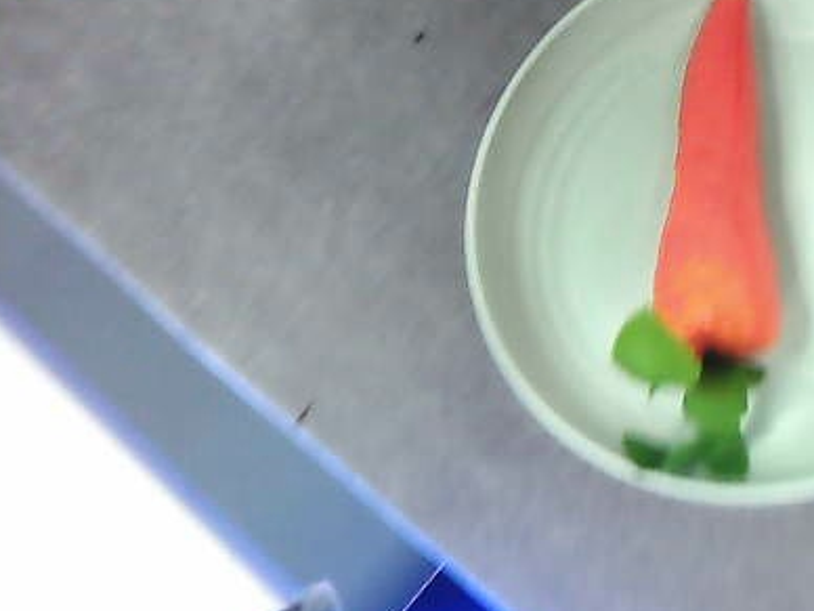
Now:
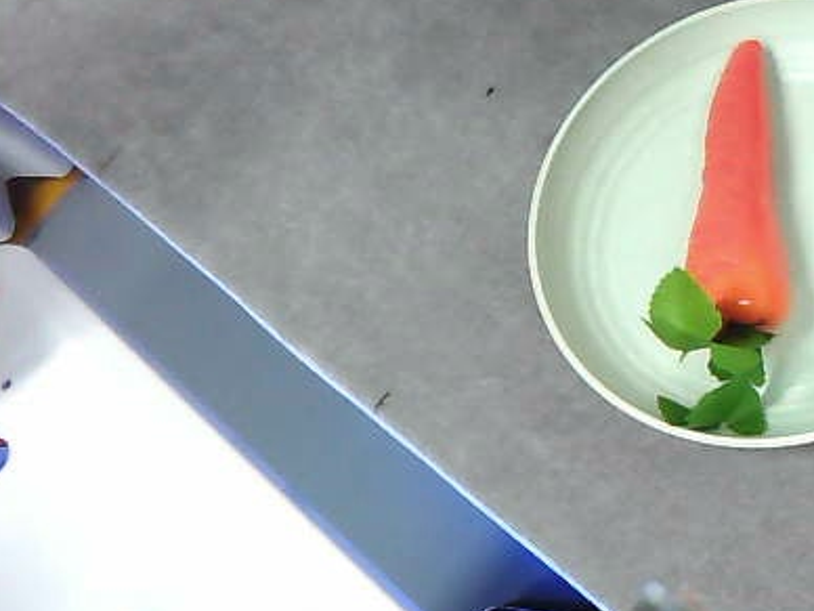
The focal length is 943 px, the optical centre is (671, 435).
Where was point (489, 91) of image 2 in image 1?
[418, 37]
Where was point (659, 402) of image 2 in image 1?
[625, 436]
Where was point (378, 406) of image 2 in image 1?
[300, 420]
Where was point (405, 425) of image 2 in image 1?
[333, 444]
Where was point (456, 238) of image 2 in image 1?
[385, 220]
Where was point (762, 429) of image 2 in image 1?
[745, 472]
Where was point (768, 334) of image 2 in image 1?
[754, 365]
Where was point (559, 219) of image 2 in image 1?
[504, 207]
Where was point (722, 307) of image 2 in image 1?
[699, 338]
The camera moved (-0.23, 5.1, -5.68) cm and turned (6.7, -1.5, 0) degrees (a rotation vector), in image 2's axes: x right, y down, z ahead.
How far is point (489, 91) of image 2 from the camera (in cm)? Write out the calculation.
In image 1: (418, 37)
Lens distortion: small
Without the rotation = (418, 37) rotated by (-6.7, 1.5, 0) degrees = (454, 163)
Parallax in y = 163 − 91 = 72 px
Pixels from centre = 163 − 435 = -272 px
Depth = (focal length × move down − pixels from centre × move ahead) / parallax = (943 × 5.1 − (-272) × (-5.68)) / 72 = (4809.3 − 1544.96) / 72 = 3264.34 / 72 = 45.3 cm
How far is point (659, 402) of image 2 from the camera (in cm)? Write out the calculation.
In image 1: (625, 436)
Lens distortion: small
Without the rotation = (625, 436) rotated by (-6.7, 1.5, 0) degrees = (650, 547)
Parallax in y = 547 − 402 = 145 px
Pixels from centre = 547 − 435 = 112 px
Depth = (focal length × move down − pixels from centre × move ahead) / parallax = (943 × 5.1 − 112 × (-5.68)) / 145 = (4809.3 − (-636.16)) / 145 = 5445.46 / 145 = 37.6 cm
